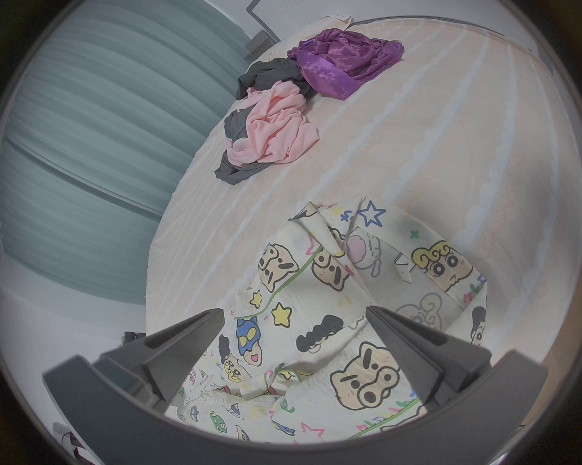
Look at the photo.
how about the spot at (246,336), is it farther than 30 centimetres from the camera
No.

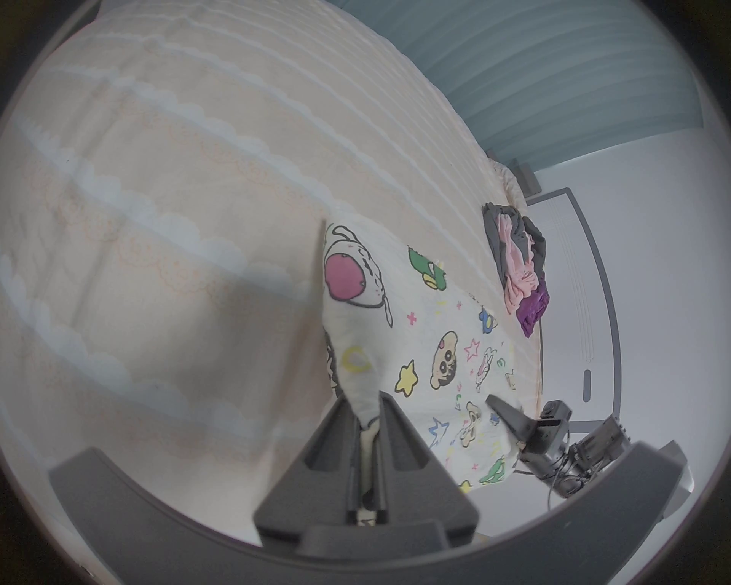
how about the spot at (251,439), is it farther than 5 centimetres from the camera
Yes.

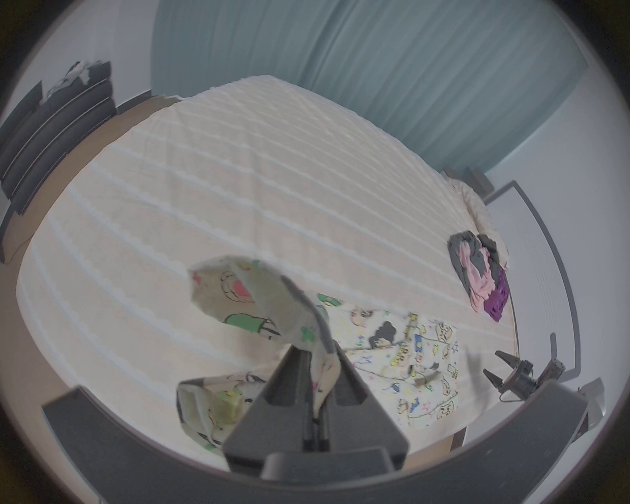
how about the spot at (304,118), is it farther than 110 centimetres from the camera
No.

